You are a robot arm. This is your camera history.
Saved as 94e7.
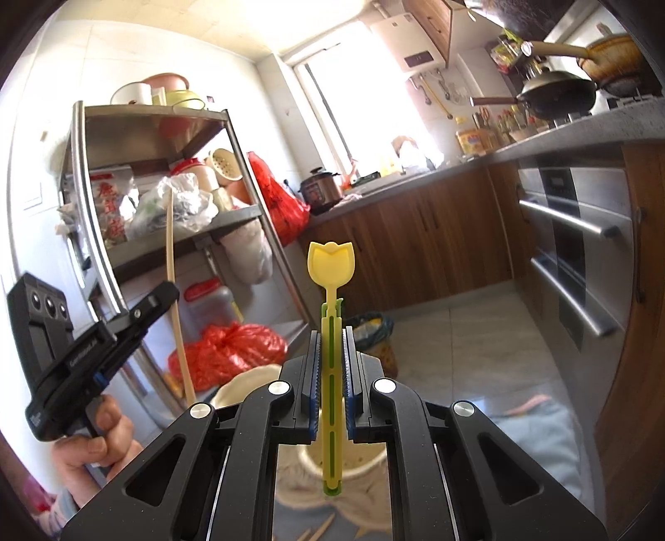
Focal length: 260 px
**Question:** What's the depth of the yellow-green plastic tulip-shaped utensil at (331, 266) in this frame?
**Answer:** Approx. 13.2 centimeters

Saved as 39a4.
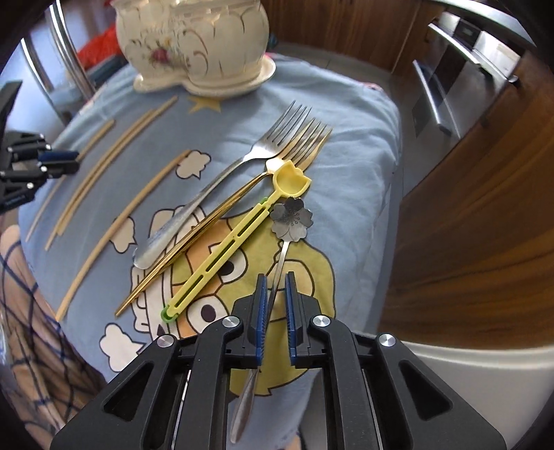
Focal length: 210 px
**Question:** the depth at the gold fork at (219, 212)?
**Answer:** Approx. 13.8 centimeters

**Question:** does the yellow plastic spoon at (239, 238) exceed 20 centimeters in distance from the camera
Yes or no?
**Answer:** No

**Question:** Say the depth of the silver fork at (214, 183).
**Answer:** Approx. 14.9 centimeters

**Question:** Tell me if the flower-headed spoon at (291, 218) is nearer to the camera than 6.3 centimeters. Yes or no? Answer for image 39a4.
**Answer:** No

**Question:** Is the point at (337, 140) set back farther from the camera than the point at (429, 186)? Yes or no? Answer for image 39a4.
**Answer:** No

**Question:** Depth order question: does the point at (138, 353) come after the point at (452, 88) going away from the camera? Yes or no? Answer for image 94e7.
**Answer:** No

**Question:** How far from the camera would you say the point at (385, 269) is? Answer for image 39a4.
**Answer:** Approx. 58.8 centimeters

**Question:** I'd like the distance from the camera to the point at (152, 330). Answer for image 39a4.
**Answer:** Approx. 11.3 centimeters

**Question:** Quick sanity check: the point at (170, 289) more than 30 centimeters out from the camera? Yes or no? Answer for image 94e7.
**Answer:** No

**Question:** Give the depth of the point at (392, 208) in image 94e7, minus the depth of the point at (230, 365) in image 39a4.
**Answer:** 128.0 centimeters

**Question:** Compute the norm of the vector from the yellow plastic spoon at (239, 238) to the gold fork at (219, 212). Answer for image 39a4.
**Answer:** Approx. 2.3 centimeters

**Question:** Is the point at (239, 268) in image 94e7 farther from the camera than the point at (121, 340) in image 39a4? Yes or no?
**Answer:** Yes

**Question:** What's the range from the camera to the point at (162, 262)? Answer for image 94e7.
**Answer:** Approx. 79.2 centimeters

